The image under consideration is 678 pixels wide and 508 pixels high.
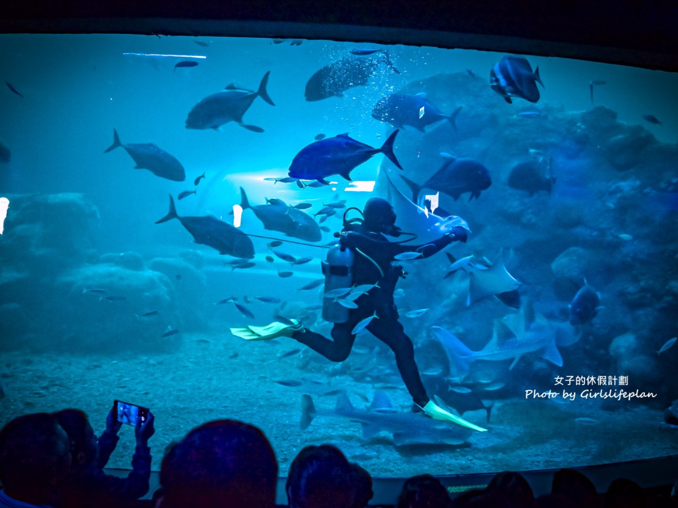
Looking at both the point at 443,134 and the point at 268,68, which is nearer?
the point at 443,134

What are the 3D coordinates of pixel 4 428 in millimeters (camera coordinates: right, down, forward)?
(-1581, 827, 1716)

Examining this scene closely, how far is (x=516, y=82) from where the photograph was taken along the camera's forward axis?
318cm

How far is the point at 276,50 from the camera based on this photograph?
11400mm

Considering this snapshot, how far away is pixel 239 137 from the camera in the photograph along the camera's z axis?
69.8 ft

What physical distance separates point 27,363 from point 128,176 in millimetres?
25426

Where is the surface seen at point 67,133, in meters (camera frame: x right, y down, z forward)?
(-17.67, -7.84, 23.65)

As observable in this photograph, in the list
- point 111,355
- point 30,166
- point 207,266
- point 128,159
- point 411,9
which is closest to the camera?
point 411,9

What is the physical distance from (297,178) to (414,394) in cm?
249

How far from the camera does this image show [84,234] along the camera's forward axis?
12006mm

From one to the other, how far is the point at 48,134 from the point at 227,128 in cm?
1207

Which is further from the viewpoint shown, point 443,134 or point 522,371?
point 443,134

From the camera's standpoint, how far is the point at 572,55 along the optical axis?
3.74 metres

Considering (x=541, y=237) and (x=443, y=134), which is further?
(x=443, y=134)

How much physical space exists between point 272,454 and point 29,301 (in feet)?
36.1

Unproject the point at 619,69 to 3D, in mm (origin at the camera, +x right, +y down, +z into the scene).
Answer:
(5582, -3680, 7439)

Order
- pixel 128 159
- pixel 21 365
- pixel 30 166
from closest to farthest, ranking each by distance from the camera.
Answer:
1. pixel 21 365
2. pixel 30 166
3. pixel 128 159

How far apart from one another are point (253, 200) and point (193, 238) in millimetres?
15970

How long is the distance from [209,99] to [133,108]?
2025 cm

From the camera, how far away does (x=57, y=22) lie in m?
3.41

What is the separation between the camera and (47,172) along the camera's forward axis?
26.0 m

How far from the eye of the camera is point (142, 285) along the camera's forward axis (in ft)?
35.3

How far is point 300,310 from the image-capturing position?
9.65 m
